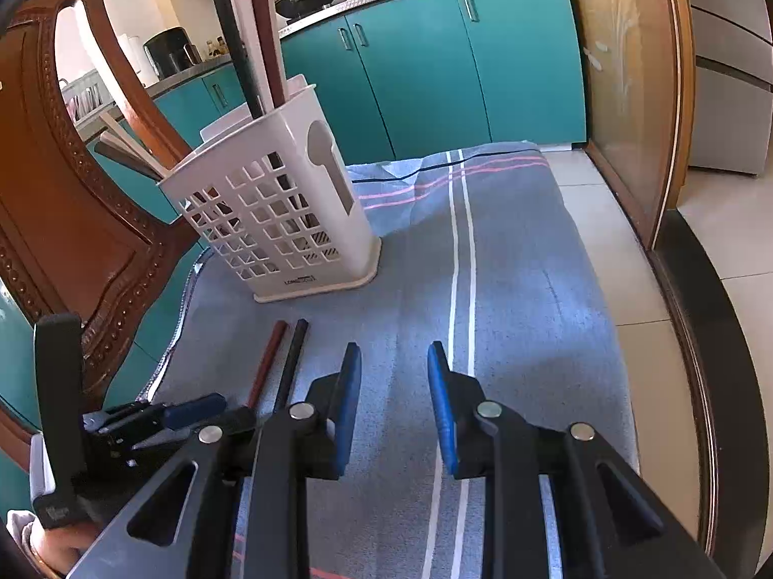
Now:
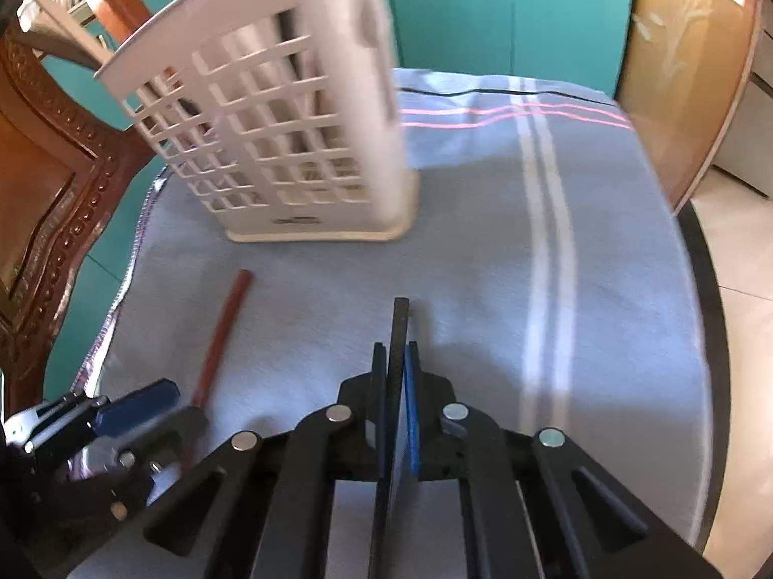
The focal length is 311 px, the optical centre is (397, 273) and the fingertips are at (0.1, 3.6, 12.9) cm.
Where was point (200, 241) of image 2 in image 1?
[232, 305]
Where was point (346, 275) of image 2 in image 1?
[334, 312]
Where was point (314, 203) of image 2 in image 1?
[309, 266]
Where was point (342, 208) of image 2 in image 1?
[327, 266]
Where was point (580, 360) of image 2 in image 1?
[484, 339]
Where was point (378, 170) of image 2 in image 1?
[342, 239]
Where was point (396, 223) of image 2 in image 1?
[364, 274]
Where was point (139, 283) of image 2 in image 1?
[187, 334]
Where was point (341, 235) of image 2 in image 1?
[330, 287]
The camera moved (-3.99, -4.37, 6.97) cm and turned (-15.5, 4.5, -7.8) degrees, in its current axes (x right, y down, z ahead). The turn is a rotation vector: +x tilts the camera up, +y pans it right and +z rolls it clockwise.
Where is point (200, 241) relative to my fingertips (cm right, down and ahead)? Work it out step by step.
Match in image 1: (232, 305)
Lens distortion: too large to triangulate
Depth by eye ≈ 19.6 cm
Right of the camera ≈ -14.6 cm
Down from the camera ≈ -2.4 cm
Offset = (right, down, depth) - fingertips = (-14.6, -2.4, 19.6) - (0.1, 3.6, 12.9) = (-14.7, -6.0, 6.7) cm
Between the fingers? no
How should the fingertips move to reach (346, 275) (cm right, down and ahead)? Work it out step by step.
Match in image 1: (334, 312)
Lens distortion: small
Corrected for the turn = (334, 312) rotated by (15.5, -4.5, 7.8) degrees = (308, 217)
Parallax in y = 217 - 275 = -58 px
Pixels from centre = 217 - 273 = -56 px
Depth = (focal length × move down - pixels from centre × move ahead) / parallax = (311 × (-4.37) - (-56) × 6.97) / (-58) = (-1359.07 - (-390.32)) / (-58) = -968.75 / (-58) = 16.7 cm
Right of the camera = (x - centre x) × depth / focal length = (346 - 397) × 16.7 / 311 = -2.7 cm
Down from the camera = (y - centre y) × depth / focal length = (275 - 273) × 16.7 / 311 = 0.1 cm
Offset = (right, down, depth) - fingertips = (-2.7, 0.1, 16.7) - (0.1, 3.6, 12.9) = (-2.8, -3.5, 3.8) cm
Between the fingers? no
